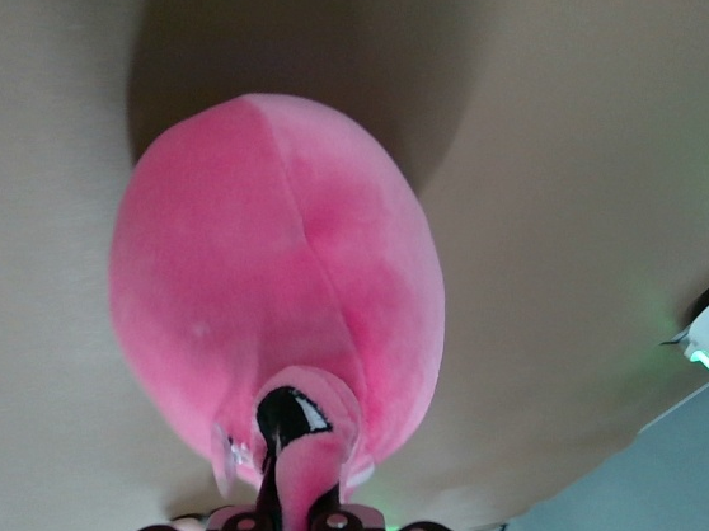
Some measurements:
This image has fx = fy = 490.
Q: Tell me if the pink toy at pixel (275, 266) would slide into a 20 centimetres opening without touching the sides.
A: Yep.
